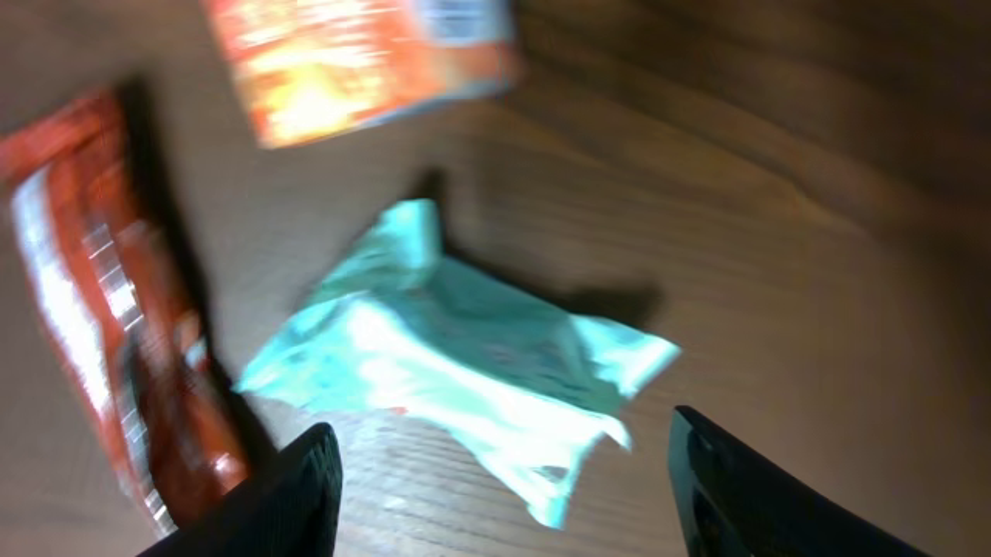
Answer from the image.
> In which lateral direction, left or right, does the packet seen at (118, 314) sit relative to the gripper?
Left
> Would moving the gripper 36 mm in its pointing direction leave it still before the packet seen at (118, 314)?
Yes
